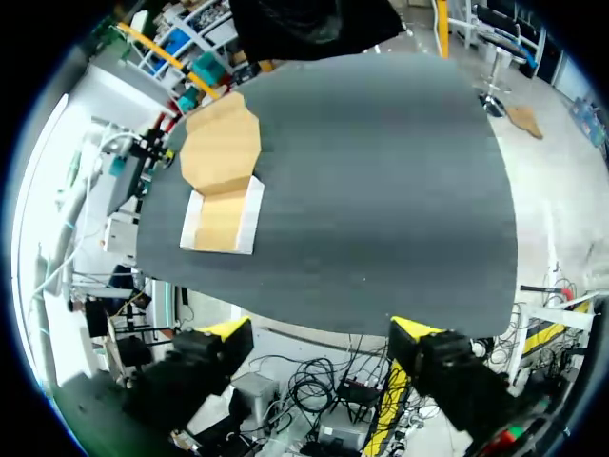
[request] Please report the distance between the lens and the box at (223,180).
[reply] roughly 36.3 cm
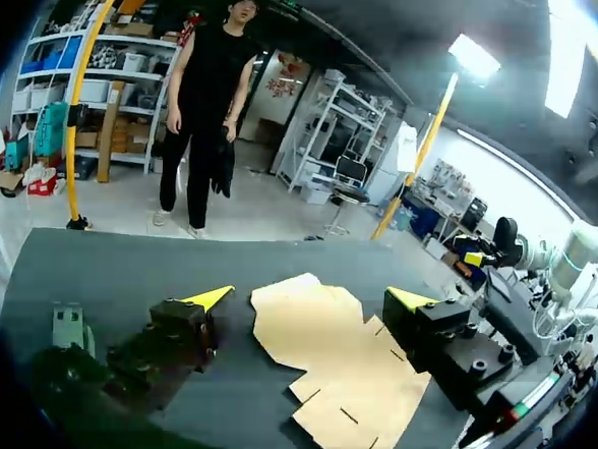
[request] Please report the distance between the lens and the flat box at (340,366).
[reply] roughly 30.9 cm
